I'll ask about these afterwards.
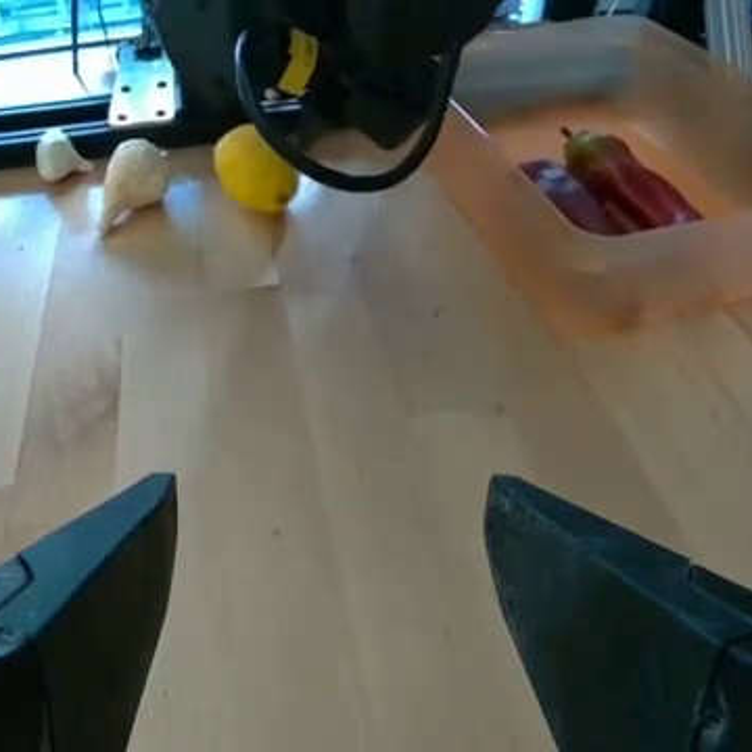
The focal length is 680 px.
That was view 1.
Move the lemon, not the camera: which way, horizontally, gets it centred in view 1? right
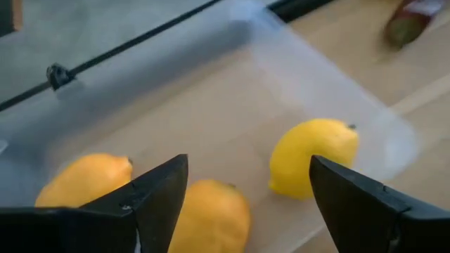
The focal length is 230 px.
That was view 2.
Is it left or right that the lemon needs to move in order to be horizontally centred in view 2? left
